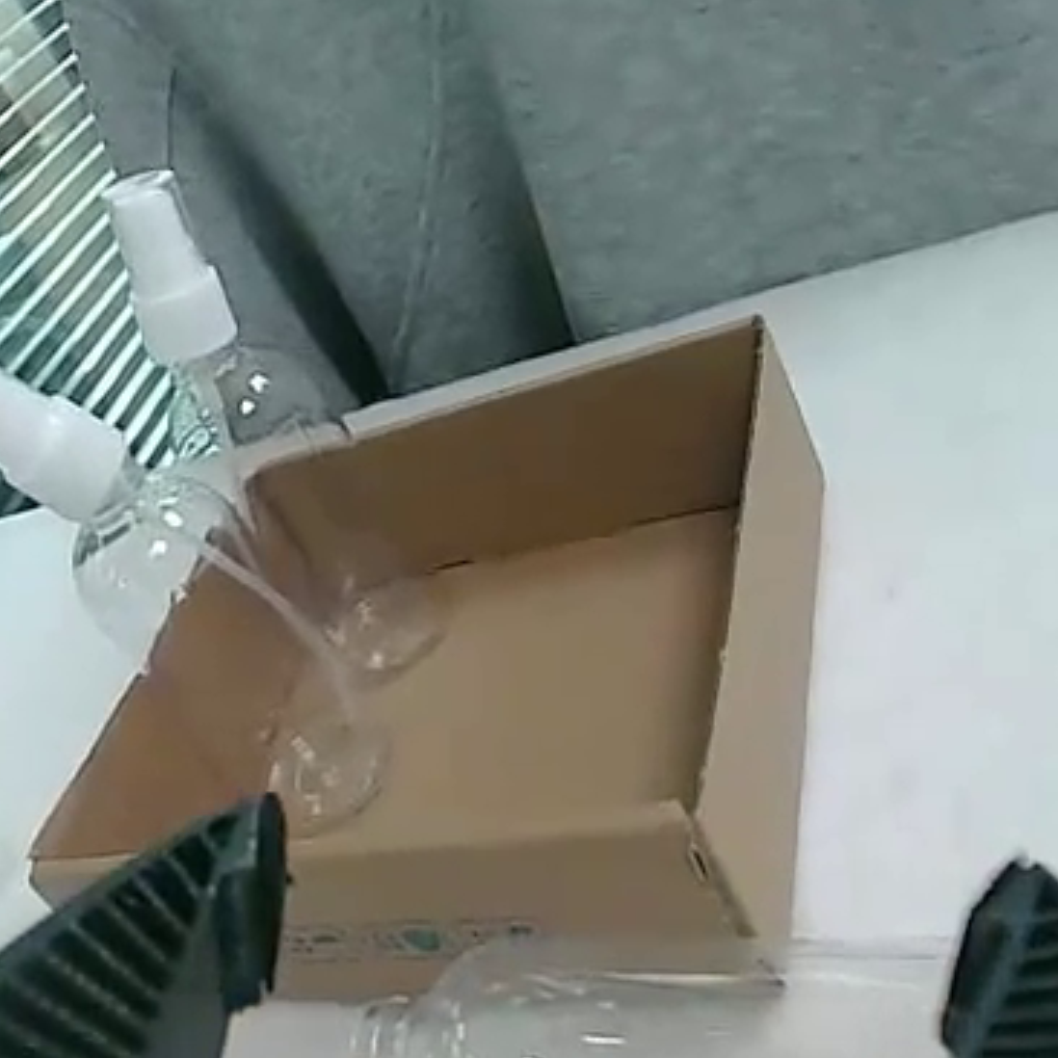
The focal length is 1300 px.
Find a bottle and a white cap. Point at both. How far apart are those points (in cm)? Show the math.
Bottle: pixel (151, 527), depth ≈ 28.7 cm
White cap: pixel (177, 296), depth ≈ 30.3 cm
Offset in the image plane ≈ 5.5 cm
Depth offset = 30.3 - 28.7 = 1.6 cm
Total distance = sqrt(offset in the image plane^2 + depth offset^2) = sqrt(5.5^2 + 1.6^2) = 5.7 cm
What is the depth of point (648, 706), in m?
0.30
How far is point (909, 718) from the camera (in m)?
0.27
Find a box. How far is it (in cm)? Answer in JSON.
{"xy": [608, 501], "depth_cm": 35.0}
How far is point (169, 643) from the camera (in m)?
0.30
